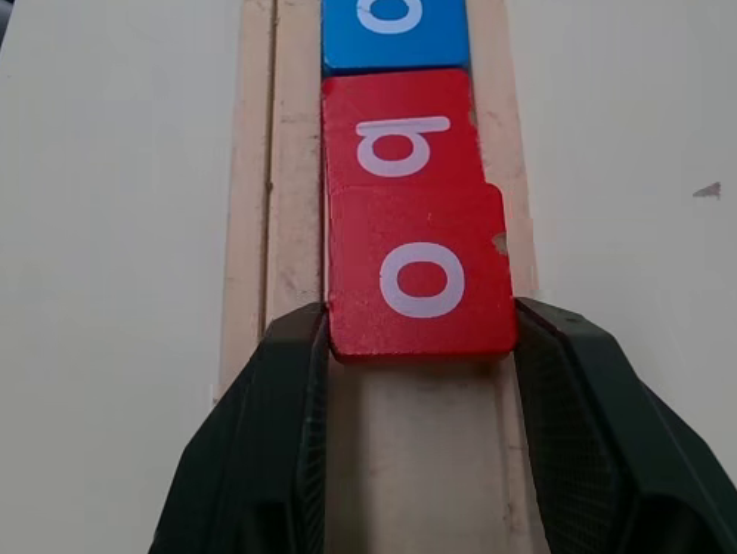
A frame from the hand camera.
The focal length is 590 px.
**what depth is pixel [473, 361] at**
4.1 inches.

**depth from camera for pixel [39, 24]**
5.9 inches.

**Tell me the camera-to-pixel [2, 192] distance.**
5.4 inches.

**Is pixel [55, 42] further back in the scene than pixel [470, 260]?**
Yes.

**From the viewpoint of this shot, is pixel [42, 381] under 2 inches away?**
No.

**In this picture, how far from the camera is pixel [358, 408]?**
3.9 inches.

